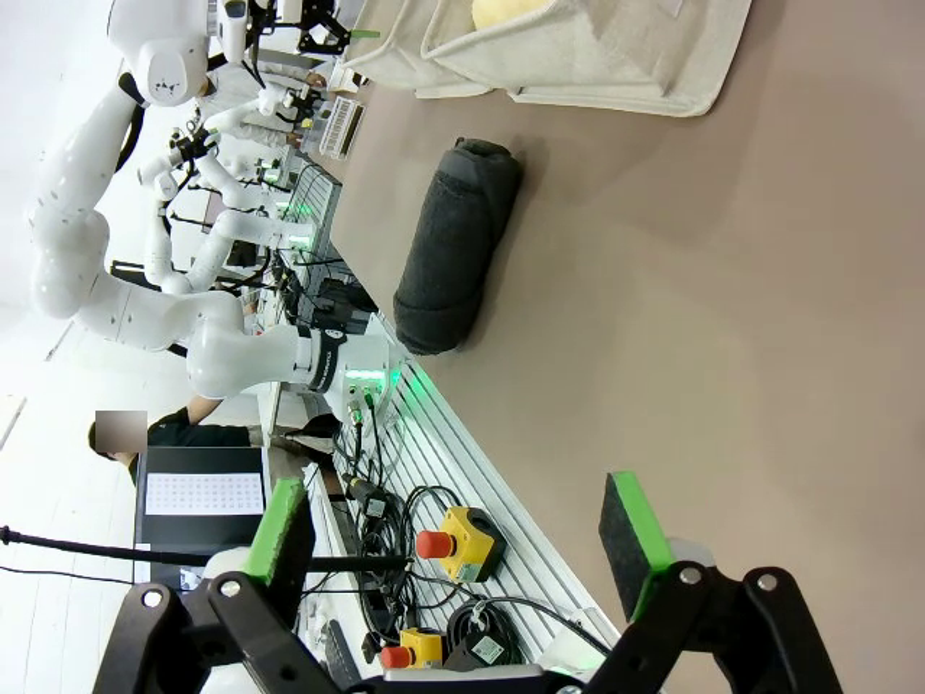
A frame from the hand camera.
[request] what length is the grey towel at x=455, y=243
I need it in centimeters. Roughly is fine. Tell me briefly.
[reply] At full length, the grey towel at x=455, y=243 measures close to 21 centimetres.
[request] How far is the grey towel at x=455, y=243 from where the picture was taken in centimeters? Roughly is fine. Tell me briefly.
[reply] The estimated depth of the grey towel at x=455, y=243 from the camera is 47 centimetres.
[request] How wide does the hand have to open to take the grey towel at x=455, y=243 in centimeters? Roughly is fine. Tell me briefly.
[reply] For the grey towel at x=455, y=243, the width is 8 centimetres.
